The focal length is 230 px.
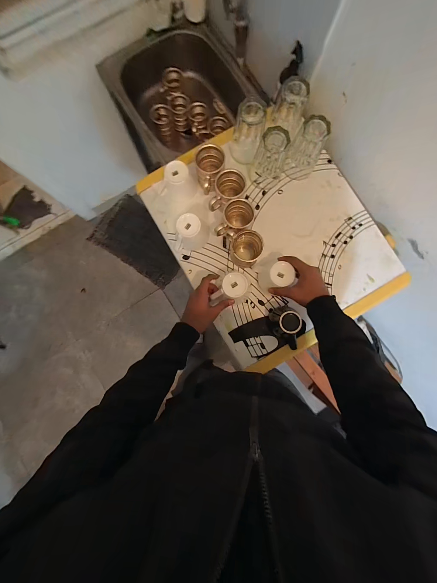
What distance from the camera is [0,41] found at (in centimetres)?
71.5

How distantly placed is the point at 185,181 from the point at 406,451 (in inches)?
25.57

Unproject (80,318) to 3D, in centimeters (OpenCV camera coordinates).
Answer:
(-88.5, 17.4, 144.8)

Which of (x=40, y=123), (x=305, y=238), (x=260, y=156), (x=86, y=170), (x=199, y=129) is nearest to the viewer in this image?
(x=260, y=156)

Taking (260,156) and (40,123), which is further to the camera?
(40,123)

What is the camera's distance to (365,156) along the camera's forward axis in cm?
62.2

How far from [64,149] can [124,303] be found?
0.916 metres

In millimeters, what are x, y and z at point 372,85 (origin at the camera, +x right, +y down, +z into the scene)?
(362, -481, 530)

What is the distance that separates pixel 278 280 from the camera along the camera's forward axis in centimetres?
53.5

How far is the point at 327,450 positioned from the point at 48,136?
1.592 metres

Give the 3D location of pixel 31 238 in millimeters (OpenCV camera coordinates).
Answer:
(-1321, -377, 1598)

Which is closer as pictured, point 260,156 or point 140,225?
point 260,156

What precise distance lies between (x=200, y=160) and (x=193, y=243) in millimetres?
205

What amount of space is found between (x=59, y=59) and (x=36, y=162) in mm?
447

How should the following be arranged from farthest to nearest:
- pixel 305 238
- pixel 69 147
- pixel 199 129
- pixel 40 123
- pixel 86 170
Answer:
pixel 86 170 → pixel 69 147 → pixel 40 123 → pixel 199 129 → pixel 305 238

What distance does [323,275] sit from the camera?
0.605 meters

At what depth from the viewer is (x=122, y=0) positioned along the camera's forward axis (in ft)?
2.432

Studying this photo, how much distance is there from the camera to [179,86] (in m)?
0.869

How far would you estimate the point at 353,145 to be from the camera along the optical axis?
62.1 cm

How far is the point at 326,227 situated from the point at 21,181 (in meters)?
2.033

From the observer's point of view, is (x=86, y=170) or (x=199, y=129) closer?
(x=199, y=129)

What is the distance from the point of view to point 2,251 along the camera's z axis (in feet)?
5.119

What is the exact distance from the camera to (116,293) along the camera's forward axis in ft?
5.018
